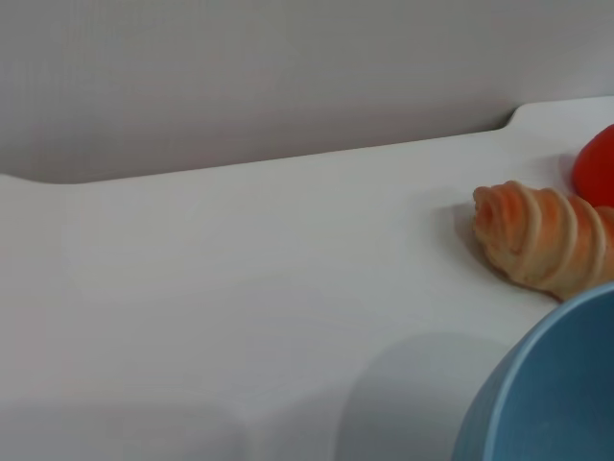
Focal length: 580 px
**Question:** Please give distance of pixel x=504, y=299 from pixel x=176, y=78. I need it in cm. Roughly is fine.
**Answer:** 20 cm

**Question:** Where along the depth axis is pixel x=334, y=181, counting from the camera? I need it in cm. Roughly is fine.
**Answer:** The camera is 33 cm from pixel x=334, y=181.

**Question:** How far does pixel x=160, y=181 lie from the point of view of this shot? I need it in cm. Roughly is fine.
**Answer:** Roughly 29 cm.

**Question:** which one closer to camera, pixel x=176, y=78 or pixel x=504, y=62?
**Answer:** Pretty sure it's pixel x=176, y=78.

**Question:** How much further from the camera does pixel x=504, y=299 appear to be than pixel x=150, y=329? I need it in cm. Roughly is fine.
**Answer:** It's 7 cm deeper.

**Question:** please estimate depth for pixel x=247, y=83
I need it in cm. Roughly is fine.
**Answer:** The depth is 31 cm.

